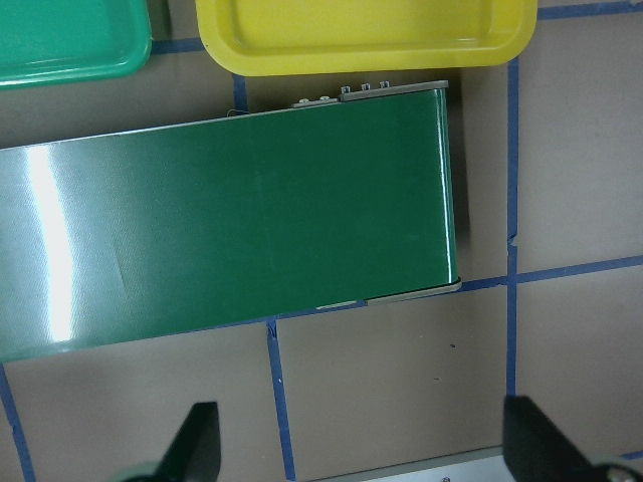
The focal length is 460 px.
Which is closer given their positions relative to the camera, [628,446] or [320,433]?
[320,433]

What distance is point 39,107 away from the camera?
0.363 m

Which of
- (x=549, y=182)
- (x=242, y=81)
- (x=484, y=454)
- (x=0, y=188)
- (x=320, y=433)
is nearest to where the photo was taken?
(x=0, y=188)

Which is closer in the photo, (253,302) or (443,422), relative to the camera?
(253,302)

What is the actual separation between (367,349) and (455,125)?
0.225 meters

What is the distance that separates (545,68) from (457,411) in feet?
1.120

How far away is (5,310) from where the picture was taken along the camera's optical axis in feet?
1.080

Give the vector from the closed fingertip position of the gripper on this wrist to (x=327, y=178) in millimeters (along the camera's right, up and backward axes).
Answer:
(-11, 104, -177)

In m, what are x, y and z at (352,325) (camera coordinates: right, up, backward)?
(0.024, -0.083, -0.441)

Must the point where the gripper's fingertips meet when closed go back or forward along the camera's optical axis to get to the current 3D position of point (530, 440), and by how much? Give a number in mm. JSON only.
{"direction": "back", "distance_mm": 34}

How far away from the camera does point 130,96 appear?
0.369 m

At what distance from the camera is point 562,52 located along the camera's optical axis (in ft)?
1.328

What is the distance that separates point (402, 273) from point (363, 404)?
175 millimetres

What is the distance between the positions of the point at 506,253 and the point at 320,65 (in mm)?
246

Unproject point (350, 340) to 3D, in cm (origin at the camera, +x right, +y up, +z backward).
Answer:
(2.2, -9.9, -44.5)

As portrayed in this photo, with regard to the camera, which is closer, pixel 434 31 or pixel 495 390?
pixel 434 31

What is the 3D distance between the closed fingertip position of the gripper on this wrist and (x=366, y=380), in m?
0.310

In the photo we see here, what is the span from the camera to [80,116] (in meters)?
0.368

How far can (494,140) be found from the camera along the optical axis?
1.363 ft

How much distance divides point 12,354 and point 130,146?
0.582 feet

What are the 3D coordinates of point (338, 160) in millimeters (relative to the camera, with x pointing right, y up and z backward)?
(8, 56, -335)

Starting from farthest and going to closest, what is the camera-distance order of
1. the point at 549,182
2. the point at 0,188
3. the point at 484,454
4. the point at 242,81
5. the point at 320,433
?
the point at 484,454
the point at 320,433
the point at 549,182
the point at 242,81
the point at 0,188

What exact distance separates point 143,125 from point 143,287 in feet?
0.440

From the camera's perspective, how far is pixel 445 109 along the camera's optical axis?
0.338m

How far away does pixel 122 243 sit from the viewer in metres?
0.330

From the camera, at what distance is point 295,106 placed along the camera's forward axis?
0.326 metres

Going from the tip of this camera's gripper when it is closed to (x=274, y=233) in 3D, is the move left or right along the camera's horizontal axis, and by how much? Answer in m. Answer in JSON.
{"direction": "left", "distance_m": 0.049}
